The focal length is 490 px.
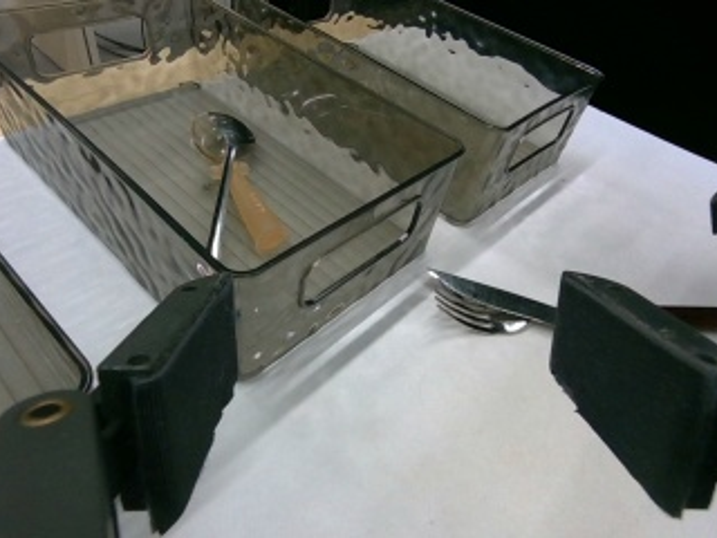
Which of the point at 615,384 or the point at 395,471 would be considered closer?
the point at 615,384

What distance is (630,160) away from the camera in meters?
0.437

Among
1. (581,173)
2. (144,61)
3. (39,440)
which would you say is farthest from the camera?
(581,173)

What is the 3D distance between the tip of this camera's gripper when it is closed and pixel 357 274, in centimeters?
13.2

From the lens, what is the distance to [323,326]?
0.258 meters

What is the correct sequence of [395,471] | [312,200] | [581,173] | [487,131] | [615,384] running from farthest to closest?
[581,173] → [312,200] → [487,131] → [395,471] → [615,384]

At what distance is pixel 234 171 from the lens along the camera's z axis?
32.0 cm

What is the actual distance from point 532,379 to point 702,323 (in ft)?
0.413

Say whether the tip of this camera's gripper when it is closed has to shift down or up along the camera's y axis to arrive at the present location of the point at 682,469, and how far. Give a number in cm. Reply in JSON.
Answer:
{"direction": "down", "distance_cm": 2.2}

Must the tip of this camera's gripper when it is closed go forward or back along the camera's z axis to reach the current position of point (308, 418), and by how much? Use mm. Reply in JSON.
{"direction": "forward", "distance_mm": 108}

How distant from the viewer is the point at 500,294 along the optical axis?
284mm

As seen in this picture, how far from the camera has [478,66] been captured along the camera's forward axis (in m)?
0.429

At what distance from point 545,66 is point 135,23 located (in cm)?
31.5

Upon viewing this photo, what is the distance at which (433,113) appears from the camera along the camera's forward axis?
301 mm

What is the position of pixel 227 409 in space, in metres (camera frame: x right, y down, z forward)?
(-0.059, 0.063, 0.218)

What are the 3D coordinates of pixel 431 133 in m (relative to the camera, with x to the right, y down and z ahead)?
(0.040, -0.075, 0.269)

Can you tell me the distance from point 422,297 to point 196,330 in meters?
0.217

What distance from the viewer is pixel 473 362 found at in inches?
10.14

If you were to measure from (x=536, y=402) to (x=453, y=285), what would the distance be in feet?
0.252

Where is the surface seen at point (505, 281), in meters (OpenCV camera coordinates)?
(0.092, 0.008, 0.305)

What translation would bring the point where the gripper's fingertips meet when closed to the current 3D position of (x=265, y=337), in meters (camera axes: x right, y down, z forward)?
(-0.050, 0.022, 0.099)

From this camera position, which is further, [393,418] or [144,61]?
[144,61]

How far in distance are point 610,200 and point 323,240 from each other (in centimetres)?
28.9

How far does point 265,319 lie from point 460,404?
10.6 cm

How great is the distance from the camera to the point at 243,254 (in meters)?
0.281

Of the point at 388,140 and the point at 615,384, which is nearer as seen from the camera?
the point at 615,384

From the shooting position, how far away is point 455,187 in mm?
317
